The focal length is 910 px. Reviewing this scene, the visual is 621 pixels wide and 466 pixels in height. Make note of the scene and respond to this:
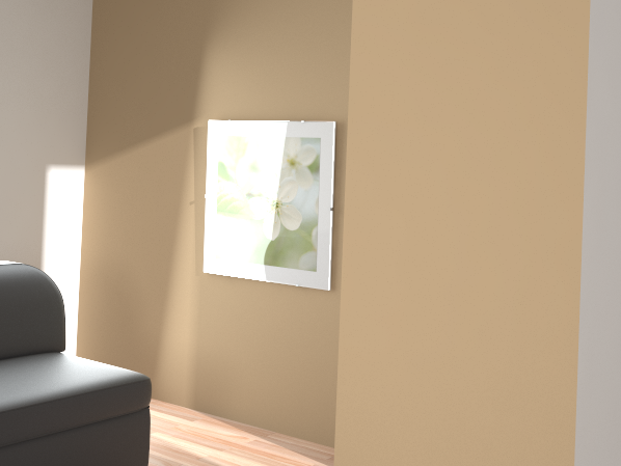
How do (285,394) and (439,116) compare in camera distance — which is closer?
(439,116)

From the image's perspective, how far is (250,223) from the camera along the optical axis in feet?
15.5

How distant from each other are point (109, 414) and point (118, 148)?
83.2 inches

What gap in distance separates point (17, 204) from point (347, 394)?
4.46 meters

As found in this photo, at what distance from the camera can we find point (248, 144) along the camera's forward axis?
469 centimetres

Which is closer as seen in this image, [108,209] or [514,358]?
[514,358]

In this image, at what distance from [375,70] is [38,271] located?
3.50 metres

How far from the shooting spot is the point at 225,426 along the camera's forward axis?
4.76m

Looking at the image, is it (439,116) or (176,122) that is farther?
(176,122)

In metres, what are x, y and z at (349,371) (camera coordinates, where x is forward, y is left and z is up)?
(0.98, -0.04, -0.14)

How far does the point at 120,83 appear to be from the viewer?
17.3 ft

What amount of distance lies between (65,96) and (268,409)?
217 centimetres

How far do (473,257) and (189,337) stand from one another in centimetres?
424

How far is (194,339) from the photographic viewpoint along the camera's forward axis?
5002 mm

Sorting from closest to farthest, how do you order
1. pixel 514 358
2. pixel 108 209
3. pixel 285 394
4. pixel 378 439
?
pixel 514 358
pixel 378 439
pixel 285 394
pixel 108 209

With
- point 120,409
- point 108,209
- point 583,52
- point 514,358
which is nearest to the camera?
point 583,52

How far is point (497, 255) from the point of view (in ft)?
2.88

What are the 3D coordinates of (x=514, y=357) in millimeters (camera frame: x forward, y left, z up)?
(874, -188, -114)

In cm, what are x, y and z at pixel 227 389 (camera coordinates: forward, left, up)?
(488, 44, -81)

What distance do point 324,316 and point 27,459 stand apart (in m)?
1.66

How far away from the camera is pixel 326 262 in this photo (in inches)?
175

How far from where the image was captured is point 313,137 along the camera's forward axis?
4.46 metres

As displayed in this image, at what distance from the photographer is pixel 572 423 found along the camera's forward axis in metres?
0.85
